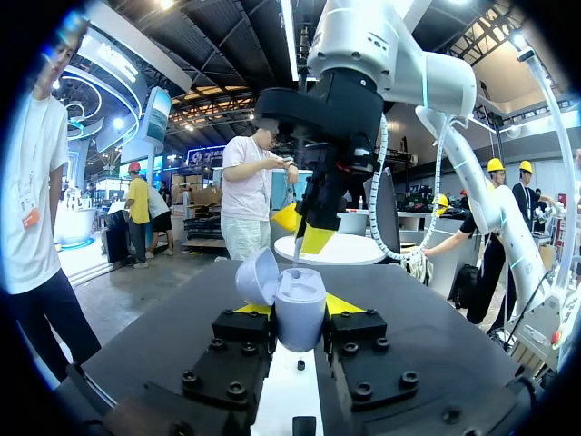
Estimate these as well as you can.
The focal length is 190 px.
The segment joining the surface at 408,239 and the surface at 402,172 has a length of fourteen feet.
The range from the camera to the surface at 201,157 is eighteen feet.
The distance between the lens and the surface at 246,173 is three feet.
